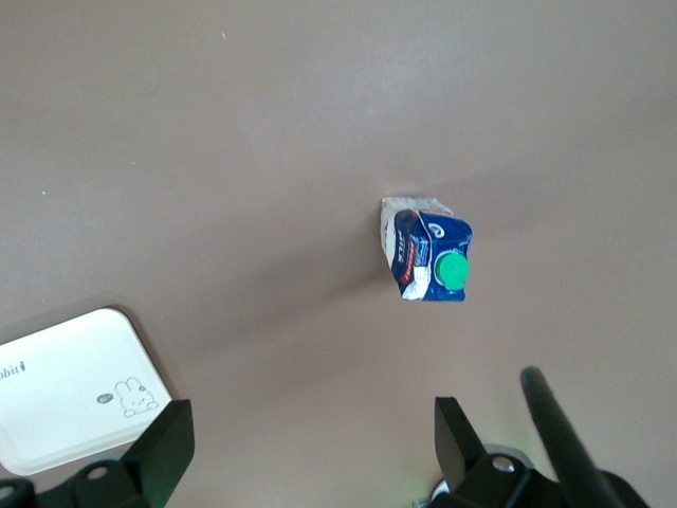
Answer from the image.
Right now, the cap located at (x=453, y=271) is 10 in from the gripper tips.
